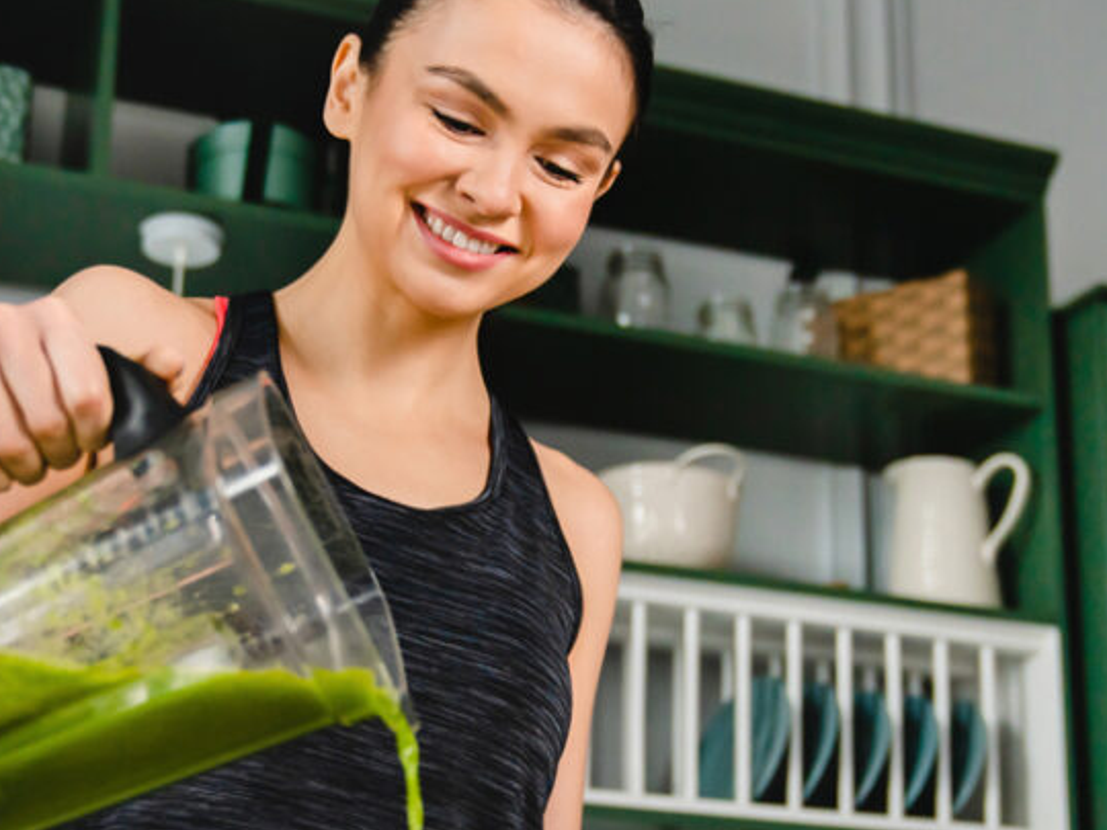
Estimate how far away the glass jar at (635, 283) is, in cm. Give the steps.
Endpoints: (636, 247), (637, 327)
Real size ~ 11.8 cm
Size in the image = sqrt((637 - 636)**2 + (327 - 247)**2) = 80 px
Focal length ~ 1800 px
Depth = focal length * real size / size in the image = 1800 * 11.8 / 80 = 265.5 cm
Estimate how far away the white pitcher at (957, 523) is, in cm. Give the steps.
Endpoints: (955, 457), (955, 606)
Real size ~ 22.4 cm
Size in the image = 606 - 457 = 149 px
Depth = focal length * real size / size in the image = 1800 * 22.4 / 149 = 270.6 cm
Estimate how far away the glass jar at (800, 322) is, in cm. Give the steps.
Endpoints: (804, 278), (804, 355)
Real size ~ 11.8 cm
Size in the image = 355 - 278 = 77 px
Depth = focal length * real size / size in the image = 1800 * 11.8 / 77 = 275.8 cm
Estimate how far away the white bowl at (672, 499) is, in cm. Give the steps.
Endpoints: (599, 476), (744, 476)
Real size ~ 20.4 cm
Size in the image = 744 - 599 = 145 px
Depth = focal length * real size / size in the image = 1800 * 20.4 / 145 = 253.2 cm
